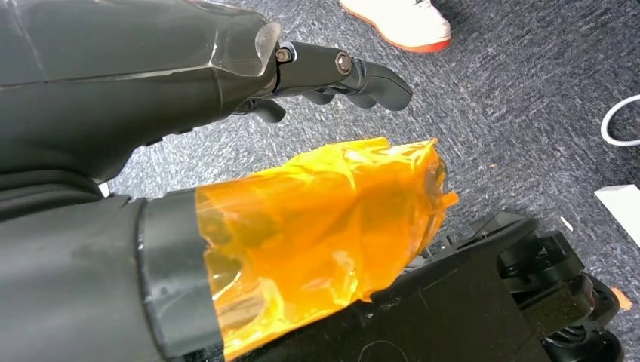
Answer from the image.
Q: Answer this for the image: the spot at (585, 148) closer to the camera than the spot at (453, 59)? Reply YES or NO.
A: YES
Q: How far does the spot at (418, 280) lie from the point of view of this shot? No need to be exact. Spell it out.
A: one hundred twenty-seven millimetres
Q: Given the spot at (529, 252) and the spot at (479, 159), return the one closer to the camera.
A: the spot at (529, 252)
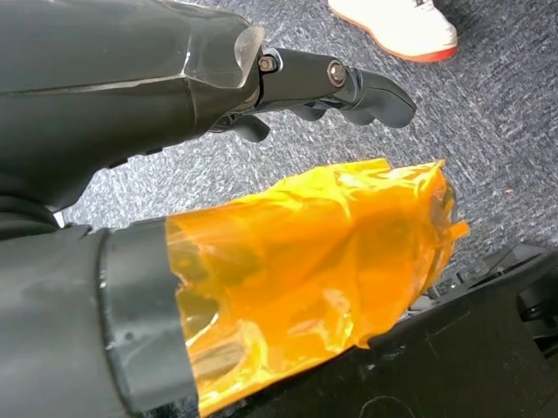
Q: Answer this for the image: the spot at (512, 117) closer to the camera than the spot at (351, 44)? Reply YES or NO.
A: YES
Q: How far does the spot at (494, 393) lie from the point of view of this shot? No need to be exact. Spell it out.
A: one hundred eighteen millimetres
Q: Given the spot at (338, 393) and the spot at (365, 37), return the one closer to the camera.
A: the spot at (338, 393)
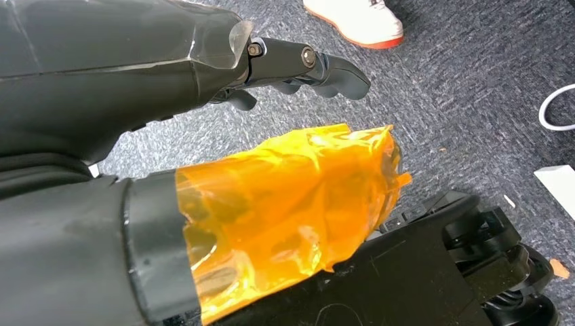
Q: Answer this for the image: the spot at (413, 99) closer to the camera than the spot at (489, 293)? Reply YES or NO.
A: NO
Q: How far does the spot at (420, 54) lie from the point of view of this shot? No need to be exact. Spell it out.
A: four hundred seventy-six millimetres
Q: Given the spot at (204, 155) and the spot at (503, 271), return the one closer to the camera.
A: the spot at (503, 271)
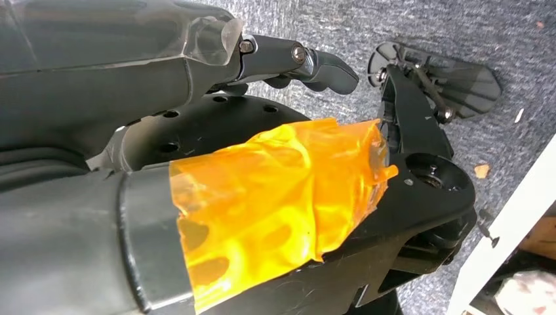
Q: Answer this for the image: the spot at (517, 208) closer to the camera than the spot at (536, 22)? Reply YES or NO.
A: NO
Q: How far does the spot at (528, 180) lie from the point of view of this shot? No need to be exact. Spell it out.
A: three hundred eighty-six millimetres
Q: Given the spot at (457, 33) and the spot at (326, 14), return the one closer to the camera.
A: the spot at (457, 33)
